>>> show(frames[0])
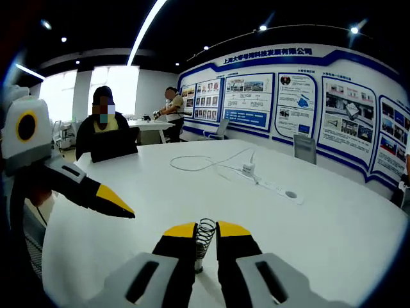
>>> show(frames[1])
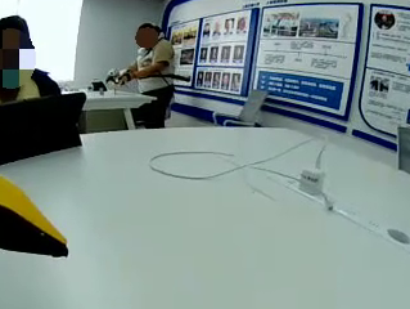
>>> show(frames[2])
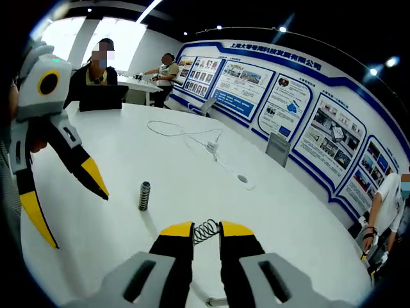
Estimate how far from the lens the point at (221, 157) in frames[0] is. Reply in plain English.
The z-distance from the camera to the point at (221, 157) in frames[0] is 0.62 meters.
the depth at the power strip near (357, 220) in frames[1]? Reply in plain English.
Measured from the camera, the power strip near (357, 220) in frames[1] is 0.34 meters away.
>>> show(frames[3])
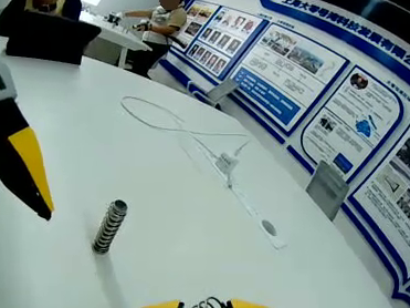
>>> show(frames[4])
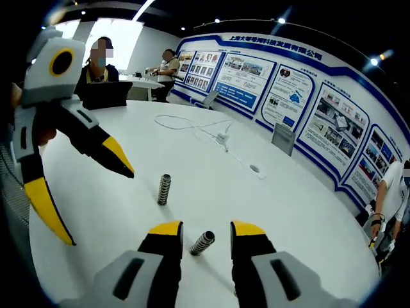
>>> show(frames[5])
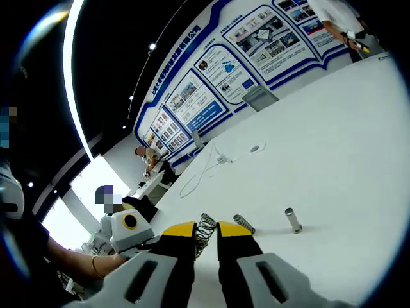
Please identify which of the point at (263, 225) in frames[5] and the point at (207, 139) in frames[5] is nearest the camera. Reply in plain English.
Comparing the point at (263, 225) in frames[5] and the point at (207, 139) in frames[5], the smaller distance from the camera belongs to the point at (263, 225) in frames[5].
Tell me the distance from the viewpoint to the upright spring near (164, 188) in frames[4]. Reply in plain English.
The range from the camera to the upright spring near (164, 188) in frames[4] is 0.19 meters.
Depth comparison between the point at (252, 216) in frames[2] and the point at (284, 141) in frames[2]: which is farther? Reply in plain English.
When the point at (252, 216) in frames[2] and the point at (284, 141) in frames[2] are compared by camera distance, the farther is the point at (284, 141) in frames[2].
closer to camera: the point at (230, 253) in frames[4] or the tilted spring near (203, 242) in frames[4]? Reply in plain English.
Of the tilted spring near (203, 242) in frames[4] and the point at (230, 253) in frames[4], the one nearer the lens is the tilted spring near (203, 242) in frames[4].
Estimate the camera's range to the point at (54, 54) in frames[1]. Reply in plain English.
From where the picture was taken, the point at (54, 54) in frames[1] is about 3.68 meters away.
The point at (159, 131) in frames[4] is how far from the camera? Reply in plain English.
From where the picture was taken, the point at (159, 131) in frames[4] is about 0.43 meters away.
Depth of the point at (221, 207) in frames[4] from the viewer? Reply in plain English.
From the lens, the point at (221, 207) in frames[4] is about 0.25 meters away.
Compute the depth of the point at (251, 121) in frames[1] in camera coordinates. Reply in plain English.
From the lens, the point at (251, 121) in frames[1] is about 2.69 meters away.
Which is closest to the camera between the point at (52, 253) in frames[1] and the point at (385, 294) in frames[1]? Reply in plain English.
Of the point at (52, 253) in frames[1] and the point at (385, 294) in frames[1], the lower depth value goes to the point at (52, 253) in frames[1].
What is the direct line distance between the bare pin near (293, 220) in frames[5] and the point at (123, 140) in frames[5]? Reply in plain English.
The bare pin near (293, 220) in frames[5] and the point at (123, 140) in frames[5] sit about 5.36 meters from each other.
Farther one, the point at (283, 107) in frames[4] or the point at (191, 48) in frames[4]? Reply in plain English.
Checking the point at (283, 107) in frames[4] against the point at (191, 48) in frames[4], the farther from the camera turns out to be the point at (191, 48) in frames[4].
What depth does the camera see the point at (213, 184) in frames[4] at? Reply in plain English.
The point at (213, 184) in frames[4] sits 0.30 meters from the camera.
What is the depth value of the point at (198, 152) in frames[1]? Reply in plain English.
The estimated depth of the point at (198, 152) in frames[1] from the camera is 0.59 meters.
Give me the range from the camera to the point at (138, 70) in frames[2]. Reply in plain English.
Seen from the camera, the point at (138, 70) in frames[2] lies at a depth of 3.25 meters.
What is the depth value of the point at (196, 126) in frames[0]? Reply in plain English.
The depth of the point at (196, 126) in frames[0] is 3.82 meters.
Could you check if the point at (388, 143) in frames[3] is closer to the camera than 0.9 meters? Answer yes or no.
No
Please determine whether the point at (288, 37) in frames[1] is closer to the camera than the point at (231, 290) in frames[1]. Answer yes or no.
No
